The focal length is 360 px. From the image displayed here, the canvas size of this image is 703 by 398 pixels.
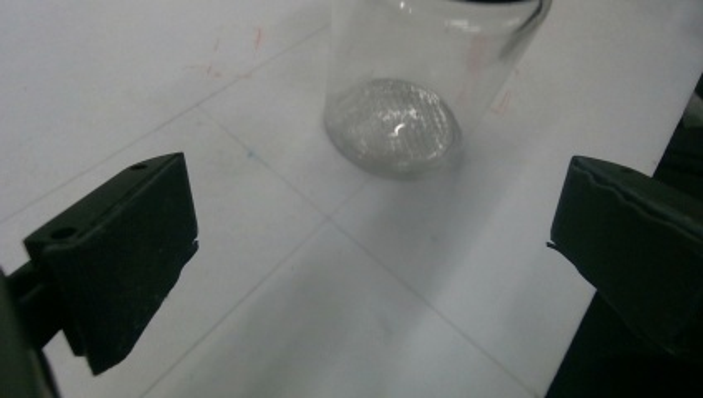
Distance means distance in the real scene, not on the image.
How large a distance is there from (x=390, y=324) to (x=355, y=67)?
0.475 feet

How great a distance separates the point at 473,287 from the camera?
151 mm

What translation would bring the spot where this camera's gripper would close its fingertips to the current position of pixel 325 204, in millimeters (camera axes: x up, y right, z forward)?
(-7, -16, 55)

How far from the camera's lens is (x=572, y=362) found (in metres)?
0.14

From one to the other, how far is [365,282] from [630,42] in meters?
0.27

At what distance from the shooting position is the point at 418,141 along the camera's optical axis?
0.19 m

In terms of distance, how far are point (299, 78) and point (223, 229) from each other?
0.320ft

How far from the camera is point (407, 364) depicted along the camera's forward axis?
0.436 feet

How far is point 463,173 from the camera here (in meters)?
0.18

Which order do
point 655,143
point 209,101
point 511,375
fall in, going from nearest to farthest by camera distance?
point 511,375 < point 209,101 < point 655,143

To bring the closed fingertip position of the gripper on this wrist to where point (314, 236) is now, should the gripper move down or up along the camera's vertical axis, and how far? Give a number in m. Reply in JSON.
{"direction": "down", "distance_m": 0.020}

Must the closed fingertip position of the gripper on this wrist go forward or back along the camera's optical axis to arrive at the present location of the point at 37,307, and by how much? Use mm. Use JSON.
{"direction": "back", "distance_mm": 54}

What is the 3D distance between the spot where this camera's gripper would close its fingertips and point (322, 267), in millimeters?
54

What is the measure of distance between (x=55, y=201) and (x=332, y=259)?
0.12 m

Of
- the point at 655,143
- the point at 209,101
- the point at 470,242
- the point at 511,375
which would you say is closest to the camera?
the point at 511,375

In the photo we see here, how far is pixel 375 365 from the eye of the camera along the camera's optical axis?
0.13 metres

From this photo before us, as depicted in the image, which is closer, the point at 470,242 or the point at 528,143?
the point at 470,242

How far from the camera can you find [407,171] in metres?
0.18

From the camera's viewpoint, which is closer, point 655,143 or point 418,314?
point 418,314

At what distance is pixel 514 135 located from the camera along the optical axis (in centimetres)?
19.8

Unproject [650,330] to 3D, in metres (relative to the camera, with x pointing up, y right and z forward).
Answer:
(-0.023, 0.052, 0.062)

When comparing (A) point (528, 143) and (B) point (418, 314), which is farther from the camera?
(A) point (528, 143)

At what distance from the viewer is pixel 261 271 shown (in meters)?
0.14

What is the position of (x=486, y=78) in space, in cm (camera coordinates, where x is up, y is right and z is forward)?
(7.3, 8.2, 21.8)

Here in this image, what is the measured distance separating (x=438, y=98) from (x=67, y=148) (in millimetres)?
187

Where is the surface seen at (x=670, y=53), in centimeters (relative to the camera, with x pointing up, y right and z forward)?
(10.4, 22.8, 25.6)

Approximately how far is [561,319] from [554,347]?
1.3 cm
